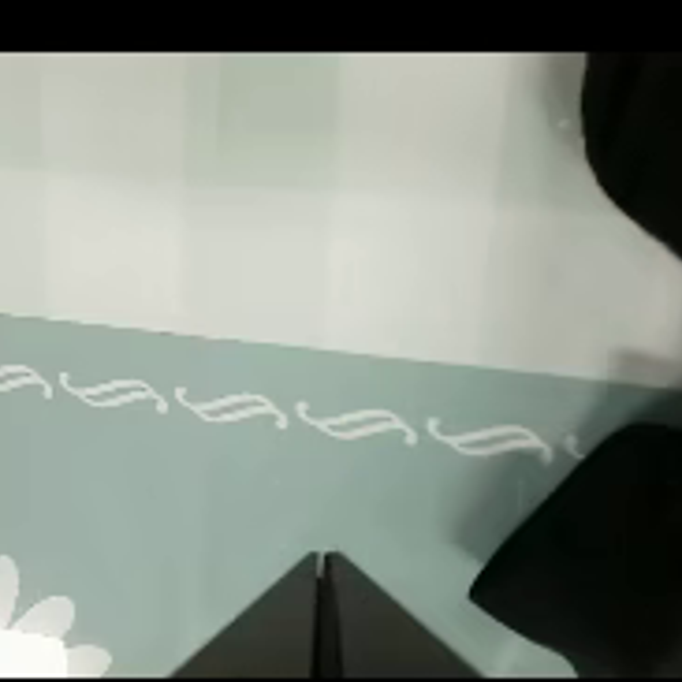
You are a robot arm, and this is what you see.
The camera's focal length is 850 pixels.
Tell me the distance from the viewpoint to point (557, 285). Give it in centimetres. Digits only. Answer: 22.1
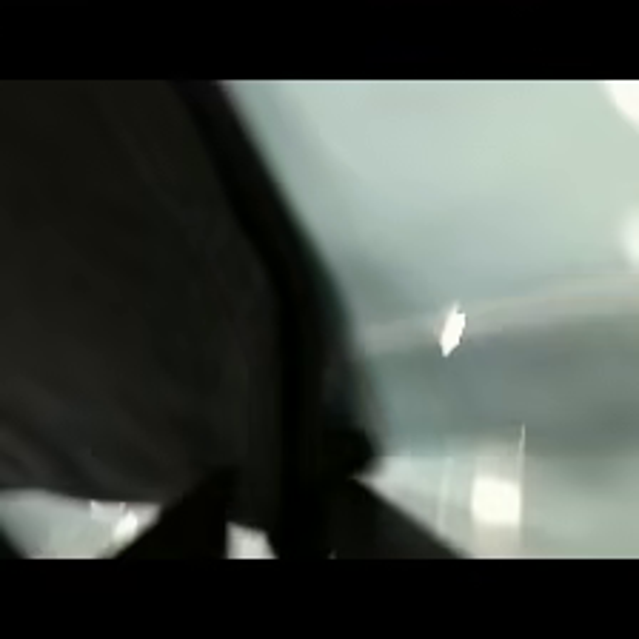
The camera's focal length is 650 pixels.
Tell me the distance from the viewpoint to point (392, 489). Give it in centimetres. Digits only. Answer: 19.3
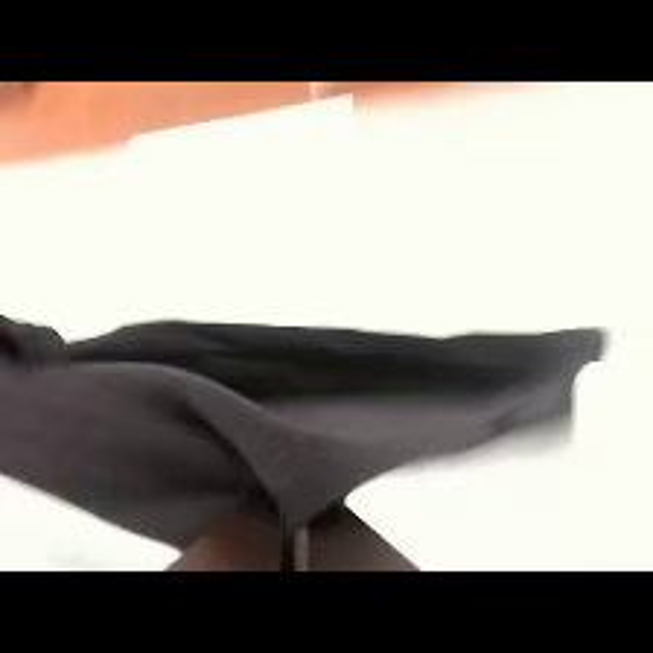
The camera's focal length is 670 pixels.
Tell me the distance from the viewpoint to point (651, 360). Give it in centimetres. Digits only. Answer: 46.5
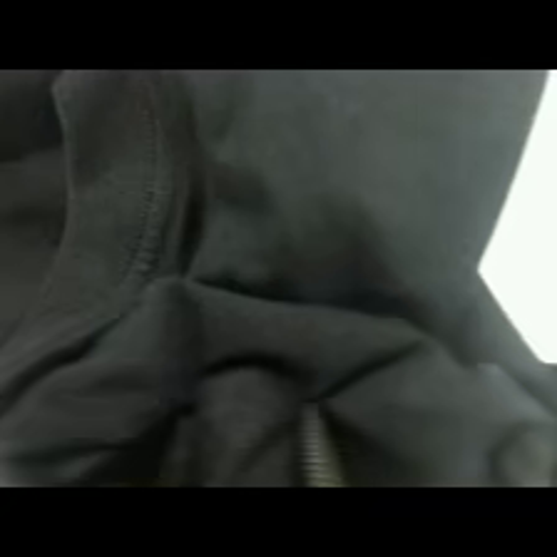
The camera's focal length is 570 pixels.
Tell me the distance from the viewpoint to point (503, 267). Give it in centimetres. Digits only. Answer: 18.3
